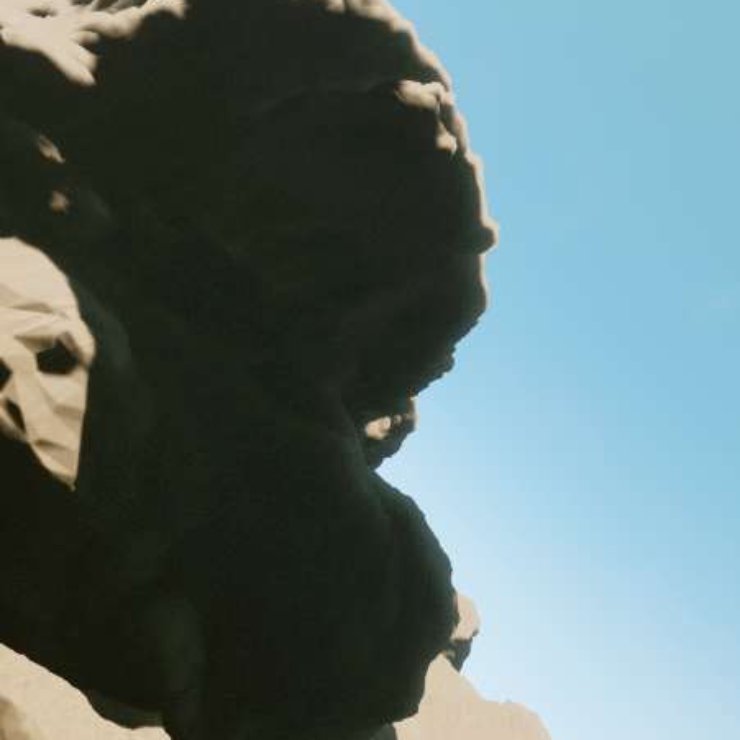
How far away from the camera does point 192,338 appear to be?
28558 millimetres

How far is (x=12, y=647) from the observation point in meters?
19.7

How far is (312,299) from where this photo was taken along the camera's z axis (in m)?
33.4

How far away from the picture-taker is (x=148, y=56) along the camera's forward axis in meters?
26.0

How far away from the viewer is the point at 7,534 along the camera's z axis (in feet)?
60.6

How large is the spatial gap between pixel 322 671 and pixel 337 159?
90.4ft

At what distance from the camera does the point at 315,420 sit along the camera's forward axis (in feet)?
114

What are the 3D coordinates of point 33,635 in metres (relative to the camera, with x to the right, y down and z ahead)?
(-12.97, 10.23, 19.77)

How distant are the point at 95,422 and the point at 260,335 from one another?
13.0 m

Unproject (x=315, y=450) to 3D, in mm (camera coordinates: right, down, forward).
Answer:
(-3489, 5119, 33106)

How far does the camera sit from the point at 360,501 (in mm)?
35930

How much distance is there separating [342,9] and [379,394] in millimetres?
26438

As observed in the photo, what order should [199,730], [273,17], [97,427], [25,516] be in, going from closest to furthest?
1. [25,516]
2. [97,427]
3. [199,730]
4. [273,17]

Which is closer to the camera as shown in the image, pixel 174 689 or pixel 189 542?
pixel 174 689

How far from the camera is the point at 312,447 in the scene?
108 ft

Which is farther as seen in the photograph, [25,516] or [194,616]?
[194,616]

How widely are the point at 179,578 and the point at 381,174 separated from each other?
23828mm

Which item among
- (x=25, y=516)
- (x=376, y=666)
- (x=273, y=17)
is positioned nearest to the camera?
(x=25, y=516)

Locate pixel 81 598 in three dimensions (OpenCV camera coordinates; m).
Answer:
(-11.87, 9.36, 21.14)

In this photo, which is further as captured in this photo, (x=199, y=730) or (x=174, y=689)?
(x=199, y=730)

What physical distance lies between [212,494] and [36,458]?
10.9m

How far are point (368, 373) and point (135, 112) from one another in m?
23.5

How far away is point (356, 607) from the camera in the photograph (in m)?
30.0
